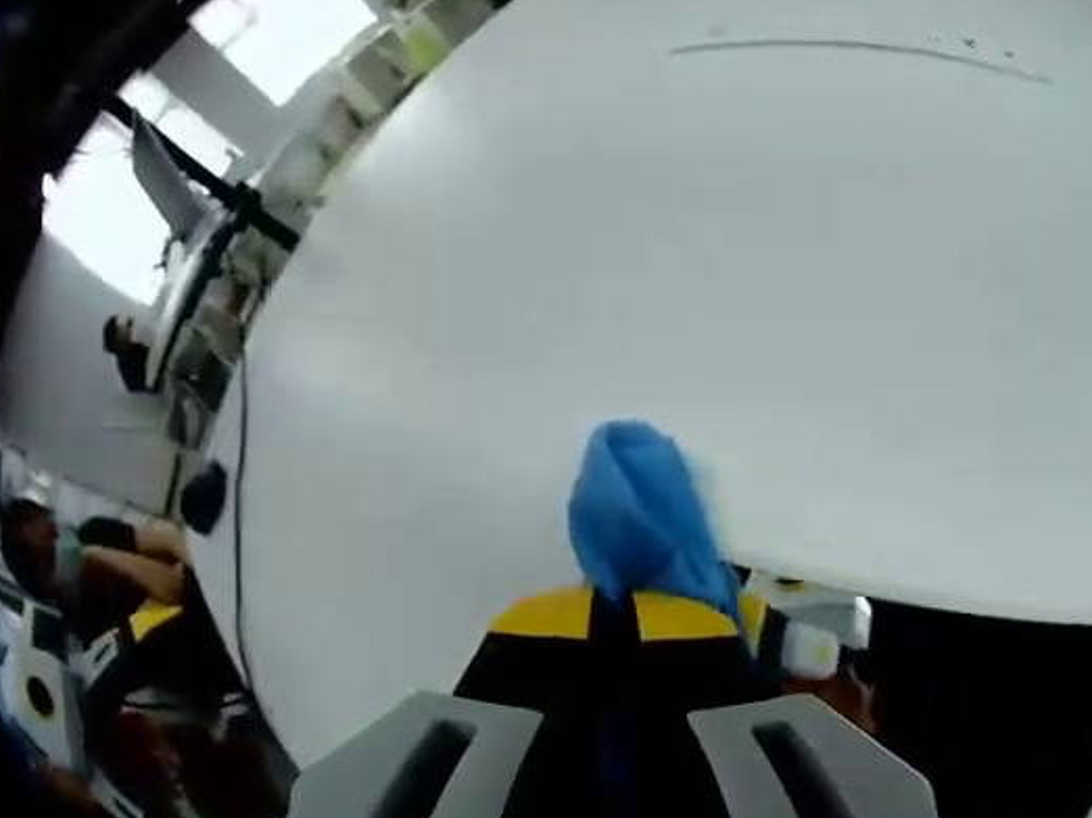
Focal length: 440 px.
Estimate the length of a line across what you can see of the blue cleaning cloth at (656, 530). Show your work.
Physical size ~ 3.7 cm
Endpoints: (579, 564), (702, 511)
Size in the image = sqrt((702 - 579)**2 + (564 - 511)**2) = 134 px
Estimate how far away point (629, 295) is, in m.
0.186
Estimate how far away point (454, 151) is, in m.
0.336
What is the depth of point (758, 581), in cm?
11.6
